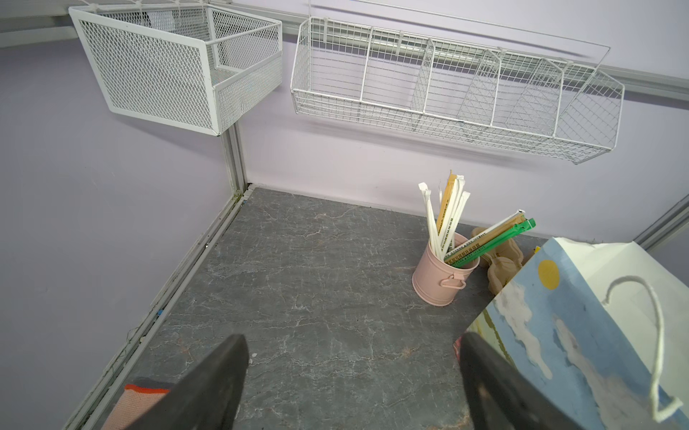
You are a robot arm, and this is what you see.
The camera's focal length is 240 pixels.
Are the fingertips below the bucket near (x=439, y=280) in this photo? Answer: yes
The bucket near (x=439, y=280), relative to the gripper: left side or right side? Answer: right
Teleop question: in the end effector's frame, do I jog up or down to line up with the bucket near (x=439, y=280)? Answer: down
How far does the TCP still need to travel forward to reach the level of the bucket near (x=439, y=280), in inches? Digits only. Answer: 11.3
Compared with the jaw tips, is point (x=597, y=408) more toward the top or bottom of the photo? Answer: bottom
